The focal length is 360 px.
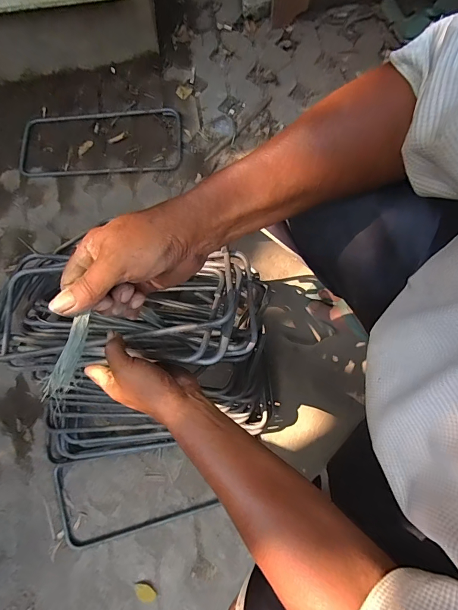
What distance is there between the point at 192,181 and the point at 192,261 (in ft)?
1.667

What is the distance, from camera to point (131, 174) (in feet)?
2.486

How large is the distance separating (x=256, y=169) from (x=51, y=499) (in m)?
0.654

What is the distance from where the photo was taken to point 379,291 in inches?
16.02

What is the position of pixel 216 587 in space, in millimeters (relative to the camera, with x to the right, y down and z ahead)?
(-21, 463, 586)

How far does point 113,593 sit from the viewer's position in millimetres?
590

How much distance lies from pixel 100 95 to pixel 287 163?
2.323 feet

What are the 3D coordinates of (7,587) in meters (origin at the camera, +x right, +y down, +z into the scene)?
(-0.368, 0.470, 0.595)

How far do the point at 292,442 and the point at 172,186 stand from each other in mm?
560

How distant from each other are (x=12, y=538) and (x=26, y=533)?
0.077 ft

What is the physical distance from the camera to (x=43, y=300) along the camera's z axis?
551 mm

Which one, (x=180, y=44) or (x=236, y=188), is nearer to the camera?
(x=236, y=188)

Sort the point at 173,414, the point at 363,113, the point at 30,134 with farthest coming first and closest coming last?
the point at 30,134 > the point at 173,414 > the point at 363,113

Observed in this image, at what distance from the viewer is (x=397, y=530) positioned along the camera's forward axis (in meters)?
0.367

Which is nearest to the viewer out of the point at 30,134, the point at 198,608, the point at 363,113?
the point at 363,113

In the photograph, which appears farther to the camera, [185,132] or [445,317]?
[185,132]

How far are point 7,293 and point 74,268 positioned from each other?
0.303m

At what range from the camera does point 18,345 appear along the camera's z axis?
502 mm

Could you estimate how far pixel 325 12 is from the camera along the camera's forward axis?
0.811 m

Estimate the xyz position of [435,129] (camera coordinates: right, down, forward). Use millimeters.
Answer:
(141, -120, 244)

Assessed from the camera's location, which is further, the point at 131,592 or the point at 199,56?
the point at 199,56

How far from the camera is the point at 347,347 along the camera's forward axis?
0.674 meters

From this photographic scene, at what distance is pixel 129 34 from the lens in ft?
2.401
